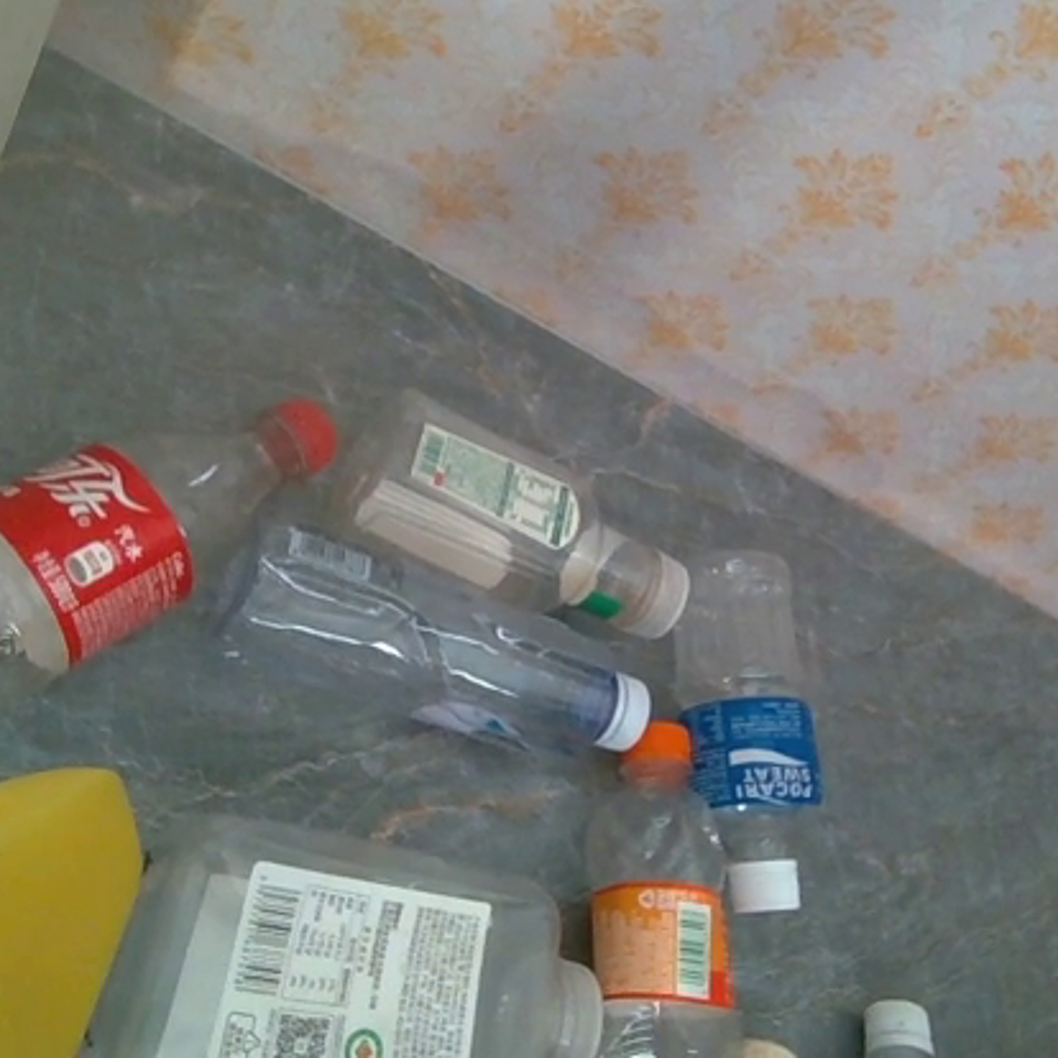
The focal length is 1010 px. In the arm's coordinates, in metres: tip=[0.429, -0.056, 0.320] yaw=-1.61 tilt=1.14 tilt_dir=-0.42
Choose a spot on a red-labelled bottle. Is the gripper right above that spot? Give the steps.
Red-labelled bottle: at (70, 560)
Going straight down, the gripper lands at: (12, 983)
Gap right in the image ≈ -0.026 m, after correcting for the viewing angle (in raw pixels, the point is right of the landing spot)
Gap up in the image ≈ 0.110 m
Image right, in the arm's axes = (cos(yaw), sin(yaw)) = (cos(-1.61), sin(-1.61)) = (-0.039, -0.999)
Image up, in the arm's axes = (-sin(yaw), cos(yaw)) = (0.999, -0.039)
Move = gap right × image right + gap up × image up = -0.026 × (-0.039, -0.999) + 0.110 × (0.999, -0.039) = (0.111, 0.022) m
Goal = tip + move = (0.429, -0.056) + (0.111, 0.022) = (0.540, -0.034) m
Length of the move = √(0.111² + 0.022²) = 0.113 m
Lined up (within 0.02 m)? 0.113 ≥ 0.02, so no
